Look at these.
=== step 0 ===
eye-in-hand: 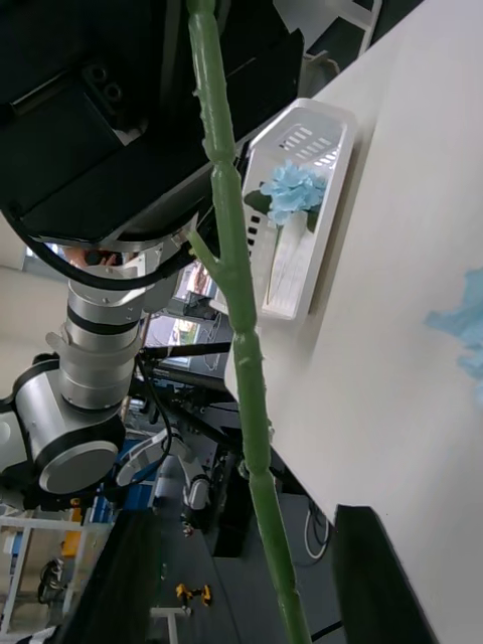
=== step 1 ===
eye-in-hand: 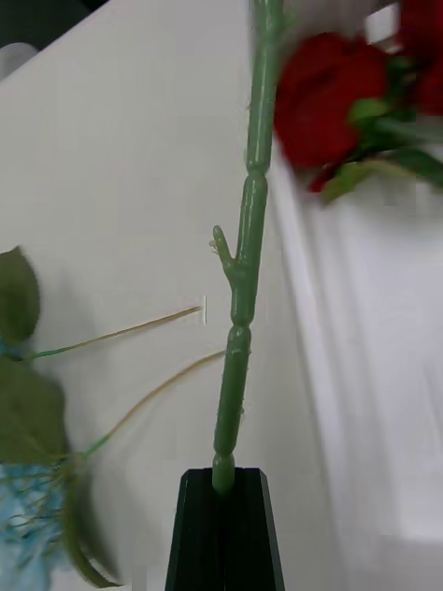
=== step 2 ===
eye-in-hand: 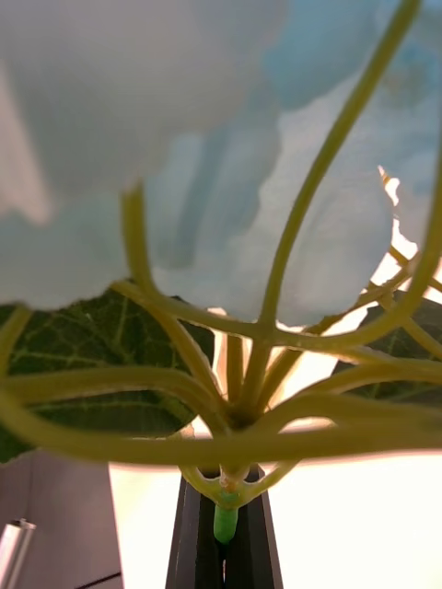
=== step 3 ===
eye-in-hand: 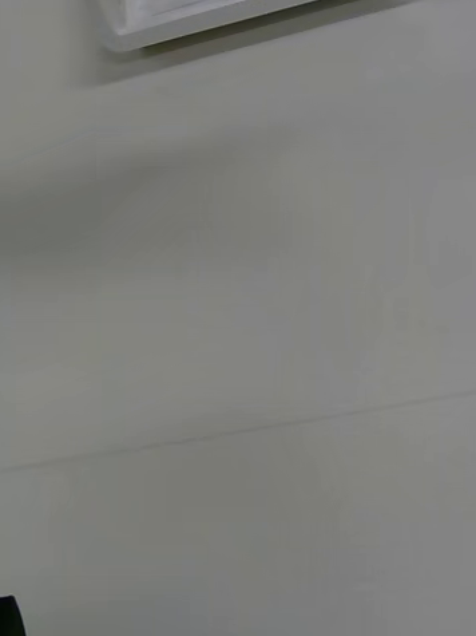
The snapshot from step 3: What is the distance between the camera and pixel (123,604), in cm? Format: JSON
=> {"answer_cm": 34.9}
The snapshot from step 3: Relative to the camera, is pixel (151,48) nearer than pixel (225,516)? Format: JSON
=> {"answer": false}
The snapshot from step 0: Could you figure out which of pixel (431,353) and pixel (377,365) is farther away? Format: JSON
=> {"answer": "pixel (377,365)"}
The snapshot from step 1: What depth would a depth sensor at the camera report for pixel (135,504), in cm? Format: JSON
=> {"answer_cm": 32.8}
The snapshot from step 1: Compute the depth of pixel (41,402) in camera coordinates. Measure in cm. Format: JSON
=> {"answer_cm": 35.6}
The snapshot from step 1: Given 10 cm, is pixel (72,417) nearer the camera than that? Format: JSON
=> {"answer": false}
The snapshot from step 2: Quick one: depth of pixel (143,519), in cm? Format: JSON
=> {"answer_cm": 49.8}
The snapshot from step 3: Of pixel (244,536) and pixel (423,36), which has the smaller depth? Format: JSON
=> {"answer": "pixel (244,536)"}
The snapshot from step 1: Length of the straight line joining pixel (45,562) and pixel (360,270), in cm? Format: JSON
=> {"answer_cm": 34.3}
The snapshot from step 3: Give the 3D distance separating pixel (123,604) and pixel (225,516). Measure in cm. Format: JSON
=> {"answer_cm": 9.1}
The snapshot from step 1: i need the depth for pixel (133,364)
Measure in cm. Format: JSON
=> {"answer_cm": 33.7}
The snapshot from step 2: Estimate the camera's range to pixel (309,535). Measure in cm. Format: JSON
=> {"answer_cm": 34.5}
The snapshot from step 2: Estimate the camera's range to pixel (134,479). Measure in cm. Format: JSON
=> {"answer_cm": 54.8}
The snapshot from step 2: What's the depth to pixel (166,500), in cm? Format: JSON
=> {"answer_cm": 48.7}
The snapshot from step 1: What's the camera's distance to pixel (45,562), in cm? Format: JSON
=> {"answer_cm": 29.9}
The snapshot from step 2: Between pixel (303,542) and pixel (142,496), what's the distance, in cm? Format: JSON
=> {"answer_cm": 26.4}
